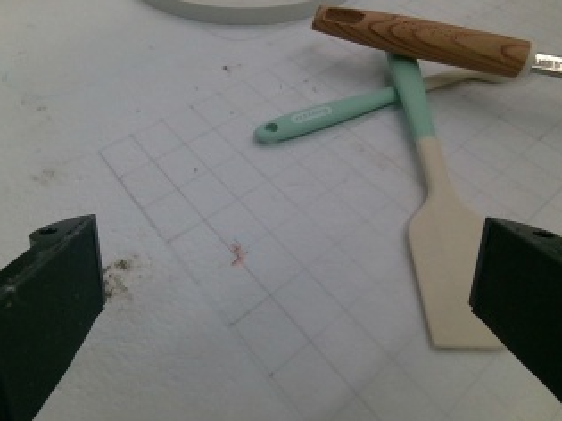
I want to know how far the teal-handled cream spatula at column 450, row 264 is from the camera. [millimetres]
171 millimetres.
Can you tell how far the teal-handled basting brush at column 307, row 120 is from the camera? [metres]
0.213 metres.
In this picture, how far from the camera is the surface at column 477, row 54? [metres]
0.221 metres.
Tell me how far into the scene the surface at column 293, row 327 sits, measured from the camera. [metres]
0.152 metres.
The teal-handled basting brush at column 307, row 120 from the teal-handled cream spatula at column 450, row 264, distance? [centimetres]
10.1 centimetres.
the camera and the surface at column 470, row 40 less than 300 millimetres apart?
Yes.
